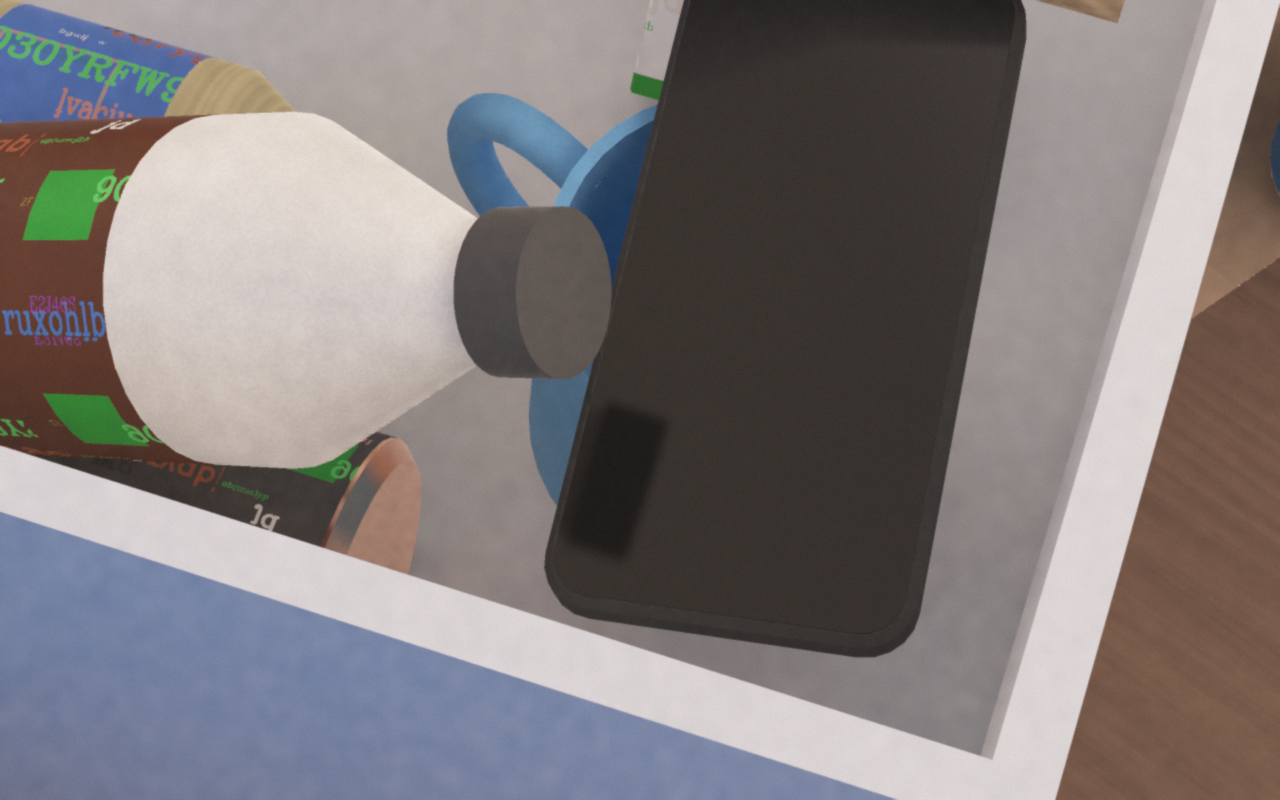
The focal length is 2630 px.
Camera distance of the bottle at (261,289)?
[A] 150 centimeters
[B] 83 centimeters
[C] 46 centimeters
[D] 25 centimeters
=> C
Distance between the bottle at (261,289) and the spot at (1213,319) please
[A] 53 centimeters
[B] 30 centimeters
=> B
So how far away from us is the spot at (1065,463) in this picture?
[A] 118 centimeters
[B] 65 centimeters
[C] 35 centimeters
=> B
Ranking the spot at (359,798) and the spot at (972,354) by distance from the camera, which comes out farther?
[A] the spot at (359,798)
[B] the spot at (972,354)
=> B
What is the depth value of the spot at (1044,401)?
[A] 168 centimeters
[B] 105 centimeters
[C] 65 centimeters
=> C
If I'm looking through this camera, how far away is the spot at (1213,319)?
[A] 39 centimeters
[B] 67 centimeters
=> B
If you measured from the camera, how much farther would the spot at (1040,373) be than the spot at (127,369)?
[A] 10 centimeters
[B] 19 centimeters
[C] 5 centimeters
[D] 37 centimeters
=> B
